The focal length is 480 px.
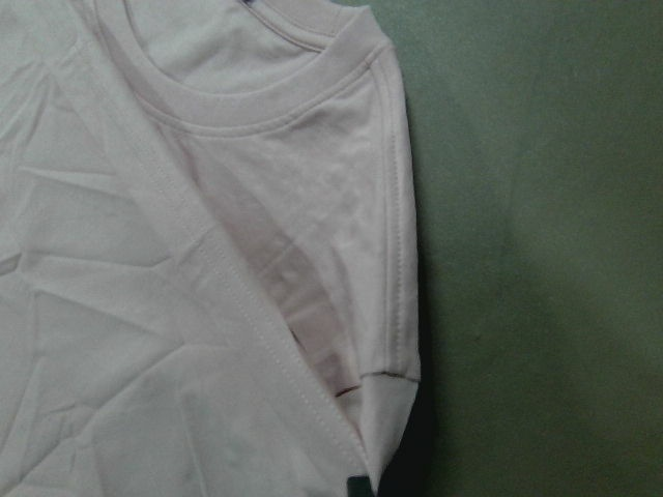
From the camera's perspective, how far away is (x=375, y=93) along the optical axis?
0.20 metres

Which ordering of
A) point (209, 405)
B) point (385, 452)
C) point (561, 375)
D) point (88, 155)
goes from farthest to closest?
point (88, 155), point (209, 405), point (561, 375), point (385, 452)

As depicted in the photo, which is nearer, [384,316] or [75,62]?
[384,316]

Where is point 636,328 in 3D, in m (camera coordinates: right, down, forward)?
(0.108, 0.029, 0.170)

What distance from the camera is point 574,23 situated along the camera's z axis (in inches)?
7.43

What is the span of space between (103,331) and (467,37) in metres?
0.21

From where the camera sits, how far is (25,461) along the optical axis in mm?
223

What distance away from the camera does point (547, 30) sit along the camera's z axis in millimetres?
191

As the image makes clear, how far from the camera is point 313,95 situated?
0.689ft

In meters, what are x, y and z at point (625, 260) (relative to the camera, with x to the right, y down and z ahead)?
(0.106, 0.005, 0.173)

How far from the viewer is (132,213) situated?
0.23 m

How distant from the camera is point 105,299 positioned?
0.735 ft

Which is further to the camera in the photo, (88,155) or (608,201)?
(88,155)

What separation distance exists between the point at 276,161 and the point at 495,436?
142 millimetres

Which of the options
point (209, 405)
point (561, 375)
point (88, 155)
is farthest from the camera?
point (88, 155)

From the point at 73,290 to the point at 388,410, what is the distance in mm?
162

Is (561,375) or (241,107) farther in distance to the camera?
(241,107)

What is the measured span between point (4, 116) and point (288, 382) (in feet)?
0.69

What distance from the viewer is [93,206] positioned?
231 millimetres

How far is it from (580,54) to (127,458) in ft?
0.83

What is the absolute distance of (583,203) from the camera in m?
0.18

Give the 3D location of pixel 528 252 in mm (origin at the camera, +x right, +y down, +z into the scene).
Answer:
(74, 2, 182)

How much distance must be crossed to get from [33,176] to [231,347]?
139 mm
